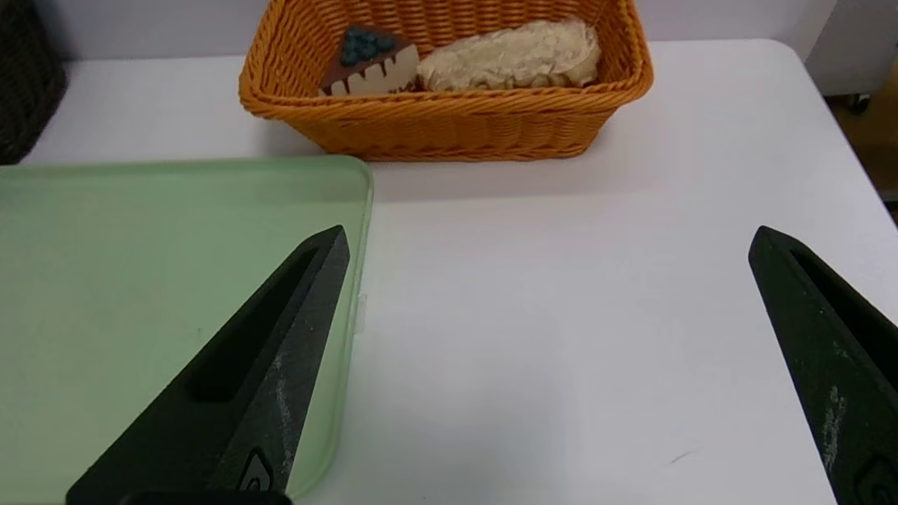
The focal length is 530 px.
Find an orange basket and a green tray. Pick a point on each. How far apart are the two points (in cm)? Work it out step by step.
Orange basket: pixel (499, 124), depth ~ 40.9 cm
Green tray: pixel (132, 250), depth ~ 40.0 cm
Difference across the image ~ 29.8 cm
Depth difference = 40.9 - 40.0 = 0.9 cm
Total distance = sqrt(difference across the image**2 + depth difference**2) = sqrt(29.8**2 + 0.9**2) = 29.8 cm
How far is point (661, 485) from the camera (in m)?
0.294
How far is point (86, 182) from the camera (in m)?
0.452
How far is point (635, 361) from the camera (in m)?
0.340
